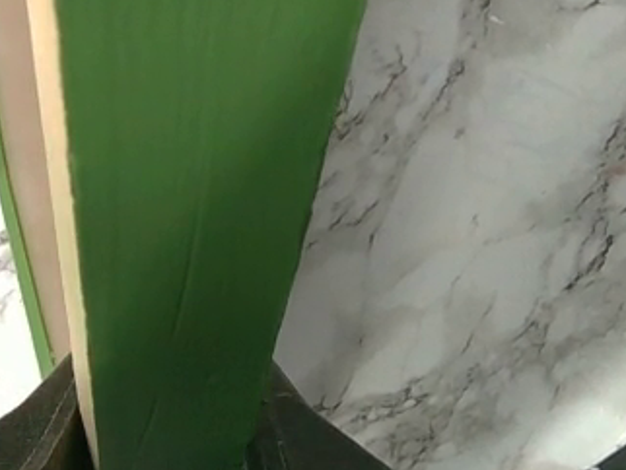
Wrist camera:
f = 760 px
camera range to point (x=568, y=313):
35.5 cm
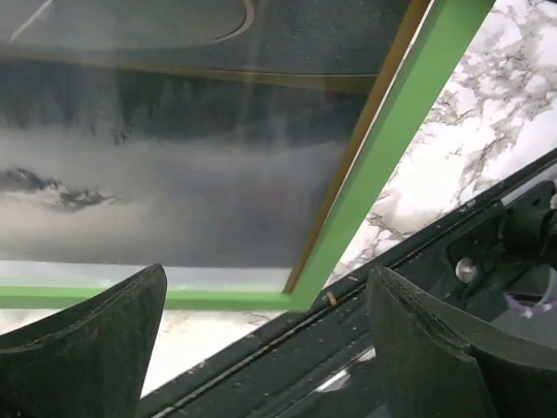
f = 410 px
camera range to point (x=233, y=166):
23.9 cm
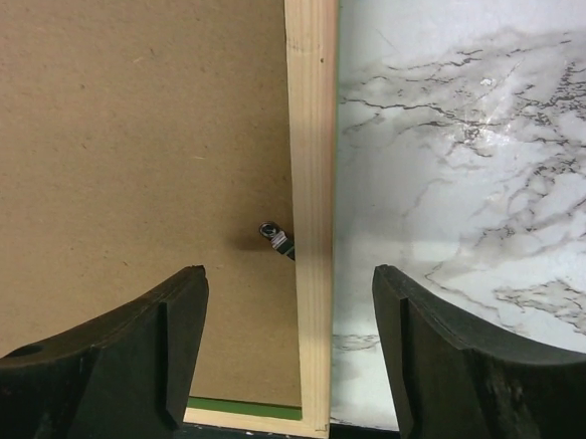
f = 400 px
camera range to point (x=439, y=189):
15.3 cm
